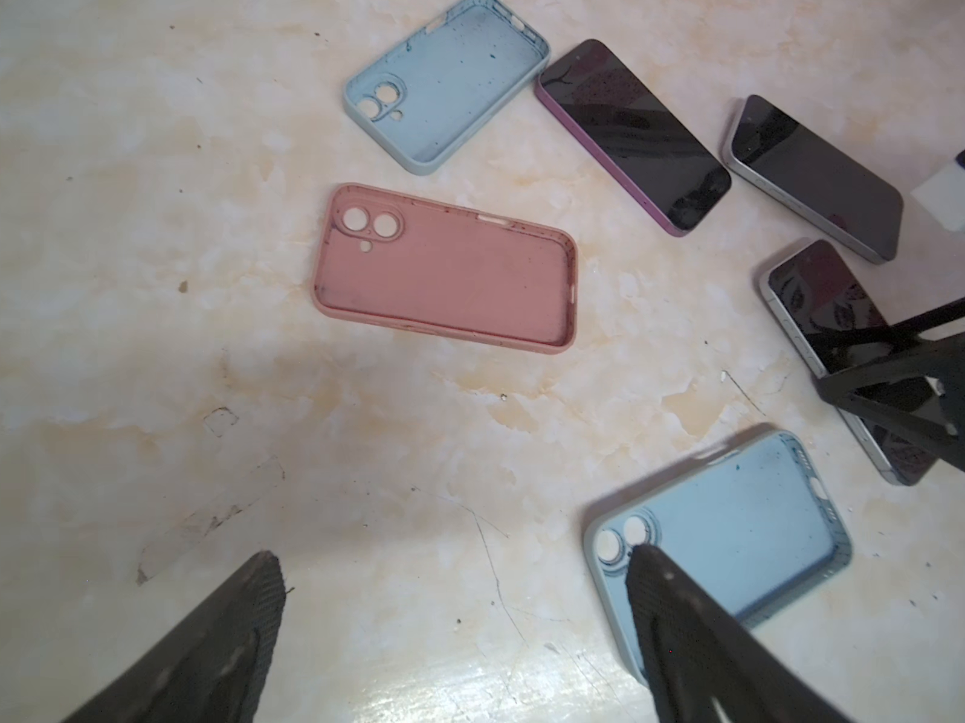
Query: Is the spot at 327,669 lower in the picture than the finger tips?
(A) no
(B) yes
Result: (B)
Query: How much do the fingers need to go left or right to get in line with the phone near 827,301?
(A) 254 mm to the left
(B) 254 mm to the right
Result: (B)
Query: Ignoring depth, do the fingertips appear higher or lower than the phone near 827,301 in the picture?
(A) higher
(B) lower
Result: (B)
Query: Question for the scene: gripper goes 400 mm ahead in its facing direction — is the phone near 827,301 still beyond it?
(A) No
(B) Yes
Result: (A)
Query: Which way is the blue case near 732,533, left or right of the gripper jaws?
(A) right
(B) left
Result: (A)
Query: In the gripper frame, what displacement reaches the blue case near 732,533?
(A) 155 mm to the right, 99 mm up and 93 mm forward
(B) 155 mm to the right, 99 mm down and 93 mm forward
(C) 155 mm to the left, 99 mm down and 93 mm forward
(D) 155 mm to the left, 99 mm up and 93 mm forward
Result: (B)
